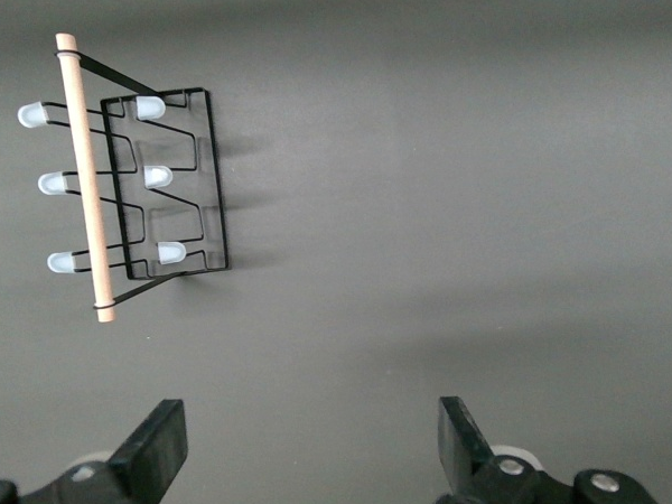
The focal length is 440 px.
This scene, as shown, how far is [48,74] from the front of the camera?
0.548 meters

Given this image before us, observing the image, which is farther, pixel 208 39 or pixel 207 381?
pixel 207 381

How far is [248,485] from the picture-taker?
1.970 ft

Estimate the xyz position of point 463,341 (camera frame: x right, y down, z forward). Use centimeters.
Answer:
(16.8, 11.8, 56.8)

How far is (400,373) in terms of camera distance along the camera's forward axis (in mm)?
576

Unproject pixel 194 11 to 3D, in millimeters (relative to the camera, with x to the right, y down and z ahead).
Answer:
(-173, -293, 534)

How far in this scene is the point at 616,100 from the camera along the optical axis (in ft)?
1.737

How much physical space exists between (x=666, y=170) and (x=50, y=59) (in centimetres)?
78.1

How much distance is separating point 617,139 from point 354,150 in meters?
0.327

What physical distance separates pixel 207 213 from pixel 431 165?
0.955ft

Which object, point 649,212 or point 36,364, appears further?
point 36,364

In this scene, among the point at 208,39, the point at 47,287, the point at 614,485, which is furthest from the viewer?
the point at 47,287

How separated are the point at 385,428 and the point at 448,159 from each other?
366mm

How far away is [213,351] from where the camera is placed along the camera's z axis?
581mm

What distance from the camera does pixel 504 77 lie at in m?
0.531

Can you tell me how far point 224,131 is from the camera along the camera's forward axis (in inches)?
21.59

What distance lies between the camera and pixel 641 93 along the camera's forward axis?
0.528 m
